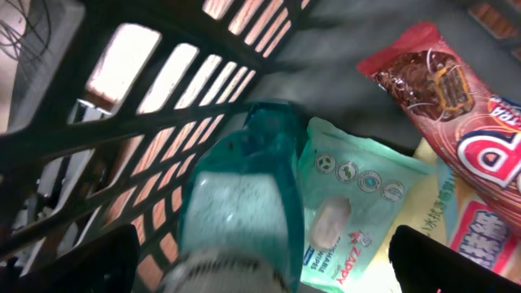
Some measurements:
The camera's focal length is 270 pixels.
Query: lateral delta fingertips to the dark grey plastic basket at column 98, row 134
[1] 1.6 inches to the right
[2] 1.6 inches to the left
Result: 2
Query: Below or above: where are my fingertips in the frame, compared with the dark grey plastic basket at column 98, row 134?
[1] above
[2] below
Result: 2
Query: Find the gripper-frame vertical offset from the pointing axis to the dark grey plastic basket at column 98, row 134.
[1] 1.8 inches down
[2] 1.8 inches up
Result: 2
